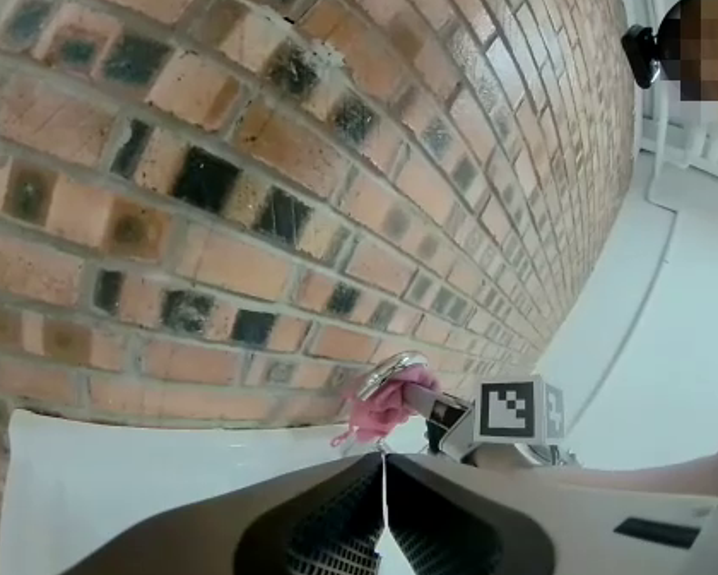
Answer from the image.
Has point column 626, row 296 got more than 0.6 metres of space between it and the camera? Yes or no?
Yes
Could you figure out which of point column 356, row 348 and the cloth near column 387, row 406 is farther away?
Point column 356, row 348
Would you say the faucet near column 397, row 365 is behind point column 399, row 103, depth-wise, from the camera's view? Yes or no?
Yes
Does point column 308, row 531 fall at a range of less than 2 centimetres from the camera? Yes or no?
No
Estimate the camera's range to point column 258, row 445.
33.1 centimetres
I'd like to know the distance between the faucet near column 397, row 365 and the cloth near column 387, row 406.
7.1 centimetres
